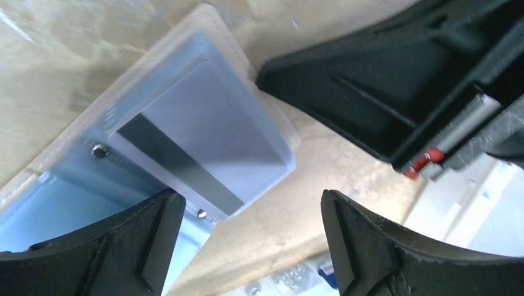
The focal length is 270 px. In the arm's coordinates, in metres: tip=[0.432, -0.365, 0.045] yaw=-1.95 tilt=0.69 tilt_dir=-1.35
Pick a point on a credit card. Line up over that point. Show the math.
Credit card: pixel (211, 124)
Where the gripper would land: (246, 187)
Gap right in the picture ≈ -0.018 m
Gap up in the picture ≈ 0.042 m
Picture right, in the arm's axes = (cos(yaw), sin(yaw)) = (cos(-1.95), sin(-1.95)) = (-0.370, -0.929)
Picture up, in the arm's axes = (-sin(yaw), cos(yaw)) = (0.929, -0.370)
Move = gap right × picture right + gap up × picture up = -0.018 × (-0.370, -0.929) + 0.042 × (0.929, -0.370) = (0.046, 0.001) m
New position = tip + move = (0.432, -0.365) + (0.046, 0.001) = (0.478, -0.364) m
Length of the move = √(0.046² + 0.001²) = 0.046 m
Lined up already (within 0.02 m)? 0.046 ≥ 0.02, so no
